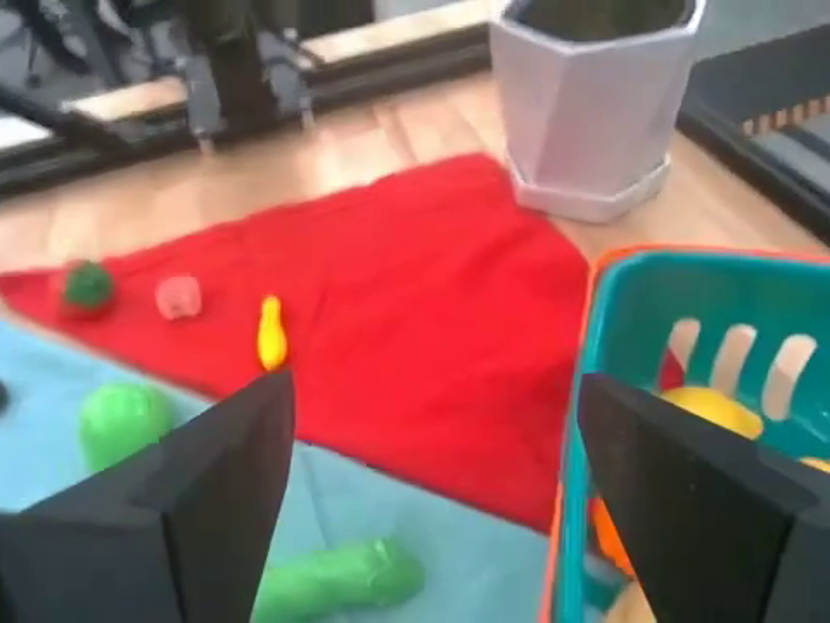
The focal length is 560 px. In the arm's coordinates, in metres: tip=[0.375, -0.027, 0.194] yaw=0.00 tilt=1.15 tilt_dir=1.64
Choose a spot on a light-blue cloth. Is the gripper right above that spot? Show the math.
Light-blue cloth: at (11, 461)
Going straight down, the gripper lands: below the image
Error right in the image ≈ -0.287 m
Error up in the image ≈ 0.115 m
Image right, in the arm's axes = (cos(yaw), sin(yaw)) = (cos(0.00), sin(0.00)) = (1.000, 0.000)
Image up, in the arm's axes = (-sin(yaw), cos(yaw)) = (0.000, 1.000)
Move = error right × image right + error up × image up = -0.287 × (1.000, 0.000) + 0.115 × (0.000, 1.000) = (-0.287, 0.115) m
Goal = tip + move = (0.375, -0.027) + (-0.287, 0.115) = (0.088, 0.088) m
Length of the move = √((-0.287)² + 0.115²) = 0.309 m
Lined up (within 0.02 m)? 0.309 ≥ 0.02, so no
